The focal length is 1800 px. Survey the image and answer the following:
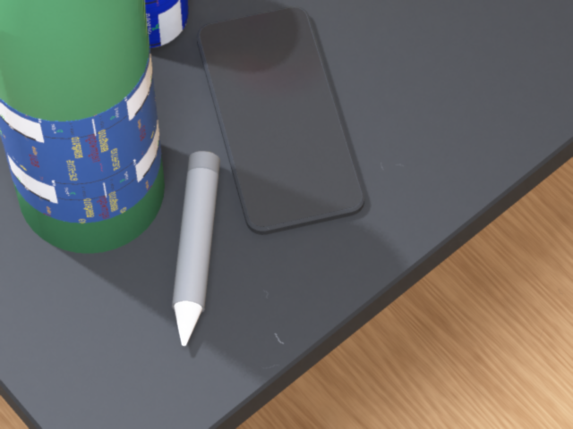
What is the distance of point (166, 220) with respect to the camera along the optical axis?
42.00 inches

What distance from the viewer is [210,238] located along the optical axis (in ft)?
3.438

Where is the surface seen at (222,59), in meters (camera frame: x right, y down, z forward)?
(-0.040, -0.096, 1.109)

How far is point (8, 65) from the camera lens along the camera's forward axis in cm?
88.0

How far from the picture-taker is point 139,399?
1.015 meters

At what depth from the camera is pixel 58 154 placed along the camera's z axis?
949mm

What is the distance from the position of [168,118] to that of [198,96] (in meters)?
0.024

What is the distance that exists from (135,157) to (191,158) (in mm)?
89

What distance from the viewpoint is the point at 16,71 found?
882mm

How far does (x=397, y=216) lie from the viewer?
1069 mm

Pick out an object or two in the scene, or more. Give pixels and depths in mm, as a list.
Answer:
- marker (195, 240): 1040 mm

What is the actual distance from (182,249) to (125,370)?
77 mm

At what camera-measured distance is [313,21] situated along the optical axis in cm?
113.2

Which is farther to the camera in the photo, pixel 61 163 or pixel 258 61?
pixel 258 61

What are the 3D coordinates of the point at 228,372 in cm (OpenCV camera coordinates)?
(-3.3, 9.0, 102.3)

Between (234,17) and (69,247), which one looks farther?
(234,17)

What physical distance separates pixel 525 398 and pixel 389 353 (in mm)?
140

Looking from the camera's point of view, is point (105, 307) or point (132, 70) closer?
point (132, 70)
